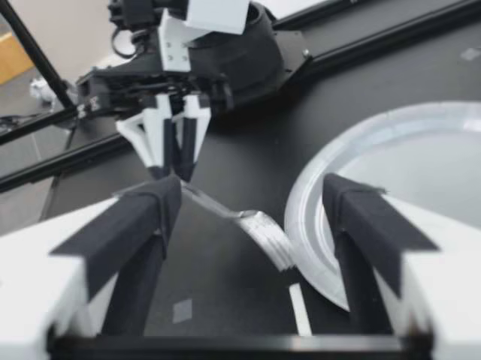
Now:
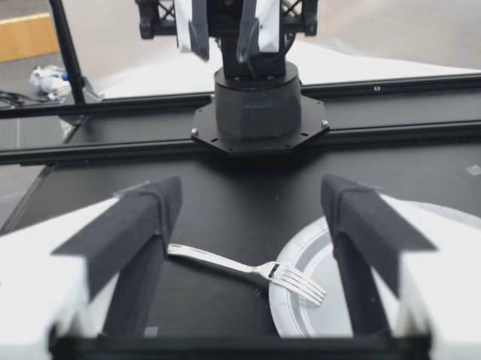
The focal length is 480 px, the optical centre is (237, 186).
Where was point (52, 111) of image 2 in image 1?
[47, 121]
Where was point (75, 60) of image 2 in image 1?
[50, 66]
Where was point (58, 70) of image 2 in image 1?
hidden
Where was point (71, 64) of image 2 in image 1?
[46, 71]
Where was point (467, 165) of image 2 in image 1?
[462, 51]
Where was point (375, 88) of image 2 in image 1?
[352, 1]
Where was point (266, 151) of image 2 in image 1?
[255, 100]
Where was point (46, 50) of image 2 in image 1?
hidden
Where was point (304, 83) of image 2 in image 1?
[279, 17]
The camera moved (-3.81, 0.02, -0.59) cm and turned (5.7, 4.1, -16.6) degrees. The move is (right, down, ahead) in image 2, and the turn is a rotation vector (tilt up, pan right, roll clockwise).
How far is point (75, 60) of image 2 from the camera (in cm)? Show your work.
Same point in image 1: (50, 66)
Lens distortion: small
Corrected for the turn = (50, 66) rotated by (-5.7, -4.1, 16.6) degrees = (51, 59)
Shift in x = 51 - 75 = -24 px
Pixels from centre = 51 - 237 = -186 px
Depth = (focal length · move right - pixels from centre · move ahead) / shift = (480 · (-3.81) - (-186) · (-0.59)) / (-24) = (-1828.8 - 109.74) / (-24) = -1938.54 / (-24) = 80.8 cm
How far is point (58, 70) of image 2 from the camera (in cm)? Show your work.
Same point in image 1: hidden, so can't triangulate
Depth ≈ 300.9 cm
